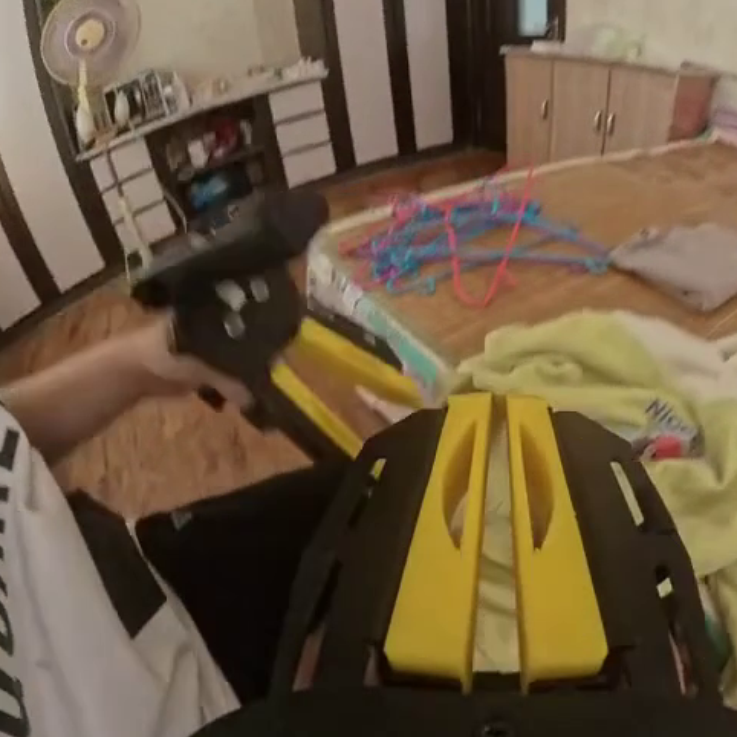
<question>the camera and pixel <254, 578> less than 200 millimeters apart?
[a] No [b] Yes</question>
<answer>a</answer>
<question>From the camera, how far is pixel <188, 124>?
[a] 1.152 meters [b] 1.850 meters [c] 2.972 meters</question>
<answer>c</answer>
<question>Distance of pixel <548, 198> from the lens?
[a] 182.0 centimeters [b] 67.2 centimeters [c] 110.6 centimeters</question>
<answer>c</answer>
